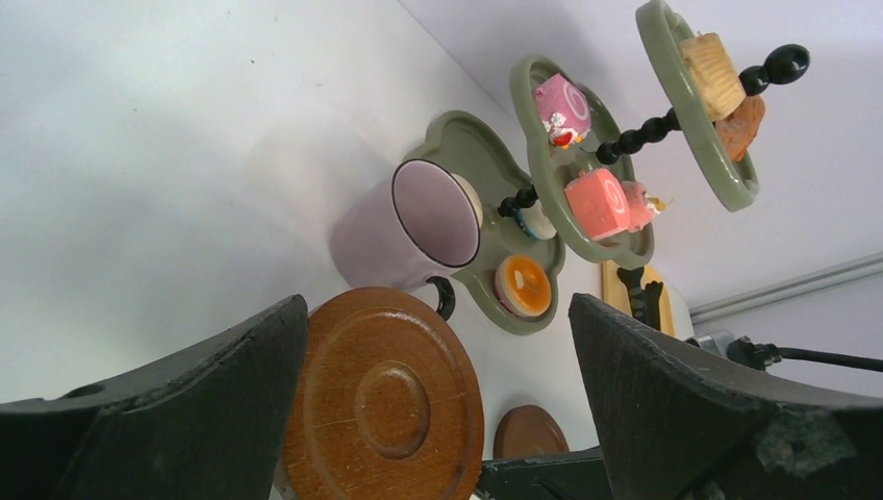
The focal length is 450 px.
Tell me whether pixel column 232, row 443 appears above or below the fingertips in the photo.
below
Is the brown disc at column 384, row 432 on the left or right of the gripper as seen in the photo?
left
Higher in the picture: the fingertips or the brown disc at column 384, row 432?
the fingertips
